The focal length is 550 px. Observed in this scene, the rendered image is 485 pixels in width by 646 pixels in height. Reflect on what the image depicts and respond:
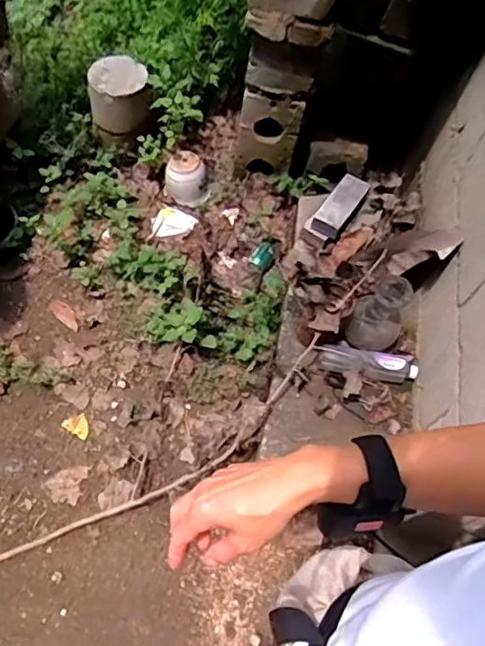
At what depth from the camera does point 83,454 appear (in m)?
1.536

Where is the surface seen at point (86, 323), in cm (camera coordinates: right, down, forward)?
(-51.8, 0.5, 177.7)

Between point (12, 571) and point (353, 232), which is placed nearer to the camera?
point (12, 571)

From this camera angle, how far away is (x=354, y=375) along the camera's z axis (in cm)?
140.1

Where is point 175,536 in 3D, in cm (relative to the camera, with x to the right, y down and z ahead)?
(-6.4, 20.1, 50.0)

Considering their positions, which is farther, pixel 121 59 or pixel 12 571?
pixel 121 59

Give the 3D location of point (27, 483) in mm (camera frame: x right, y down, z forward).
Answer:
(-606, 455, 1468)

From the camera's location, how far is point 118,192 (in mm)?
2010

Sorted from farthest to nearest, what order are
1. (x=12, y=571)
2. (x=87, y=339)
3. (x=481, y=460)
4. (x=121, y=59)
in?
(x=121, y=59) > (x=87, y=339) > (x=12, y=571) > (x=481, y=460)

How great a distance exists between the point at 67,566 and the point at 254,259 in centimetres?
114.8

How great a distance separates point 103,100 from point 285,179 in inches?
27.77

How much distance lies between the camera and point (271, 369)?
142.5cm

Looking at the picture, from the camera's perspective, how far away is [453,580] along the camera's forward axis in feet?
0.984

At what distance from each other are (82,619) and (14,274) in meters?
1.119

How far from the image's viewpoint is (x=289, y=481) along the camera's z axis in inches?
17.88

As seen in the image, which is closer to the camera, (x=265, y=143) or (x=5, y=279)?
(x=5, y=279)

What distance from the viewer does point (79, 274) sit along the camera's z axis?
72.48 inches

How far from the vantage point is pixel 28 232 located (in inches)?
72.68

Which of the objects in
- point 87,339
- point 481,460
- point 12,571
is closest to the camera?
point 481,460

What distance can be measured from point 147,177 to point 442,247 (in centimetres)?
117.7

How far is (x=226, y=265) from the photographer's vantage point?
195.9 centimetres

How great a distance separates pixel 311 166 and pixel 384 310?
89.7 centimetres

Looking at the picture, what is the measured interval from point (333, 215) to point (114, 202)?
760 millimetres
